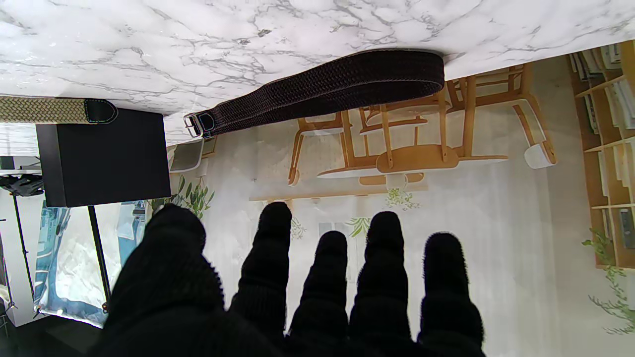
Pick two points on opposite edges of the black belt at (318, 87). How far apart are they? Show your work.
Real size ≈ 35.9 cm
Edge pixels: (208, 109), (443, 64)
Apparent size = sqrt((443 - 208)^2 + (109 - 64)^2) = 239 px
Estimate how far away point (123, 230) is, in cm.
122.9
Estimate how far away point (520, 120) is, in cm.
56.5
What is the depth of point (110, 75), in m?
0.302
